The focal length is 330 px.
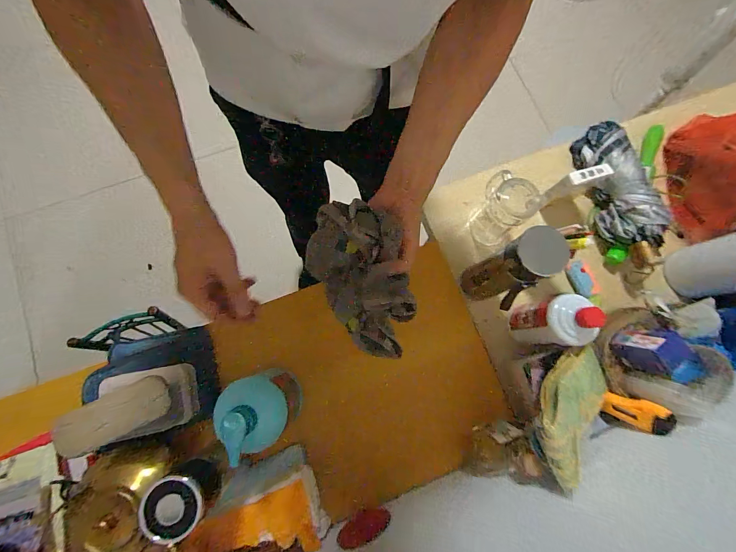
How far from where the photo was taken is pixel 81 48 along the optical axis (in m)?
0.314

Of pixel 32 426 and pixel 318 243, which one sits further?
pixel 32 426

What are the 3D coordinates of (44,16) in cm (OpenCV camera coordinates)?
(-29.2, -23.3, 29.8)

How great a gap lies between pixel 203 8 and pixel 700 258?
37.01 inches

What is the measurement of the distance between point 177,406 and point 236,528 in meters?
0.200

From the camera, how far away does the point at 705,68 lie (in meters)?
1.005

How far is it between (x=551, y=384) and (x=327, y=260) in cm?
35.8

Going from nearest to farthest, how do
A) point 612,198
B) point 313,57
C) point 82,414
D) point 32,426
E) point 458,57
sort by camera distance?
point 313,57, point 458,57, point 82,414, point 612,198, point 32,426

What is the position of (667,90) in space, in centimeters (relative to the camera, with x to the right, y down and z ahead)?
(98.4, -60.9, 109.3)

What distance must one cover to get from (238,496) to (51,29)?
0.599 meters

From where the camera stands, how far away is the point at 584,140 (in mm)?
689

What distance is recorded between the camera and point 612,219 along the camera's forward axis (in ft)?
2.105

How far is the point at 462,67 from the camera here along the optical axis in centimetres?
37.1

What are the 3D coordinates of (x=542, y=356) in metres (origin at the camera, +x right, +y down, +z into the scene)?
(0.285, 0.132, 0.539)

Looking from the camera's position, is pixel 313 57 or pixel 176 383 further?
pixel 176 383

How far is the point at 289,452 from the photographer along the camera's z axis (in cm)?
56.0

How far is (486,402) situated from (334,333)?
32.1cm

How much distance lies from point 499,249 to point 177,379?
62.5cm

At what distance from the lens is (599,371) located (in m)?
0.514

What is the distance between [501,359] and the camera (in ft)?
1.916

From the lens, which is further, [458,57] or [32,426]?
[32,426]

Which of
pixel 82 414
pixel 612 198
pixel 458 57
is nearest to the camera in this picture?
pixel 458 57

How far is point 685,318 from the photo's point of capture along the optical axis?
51.6cm
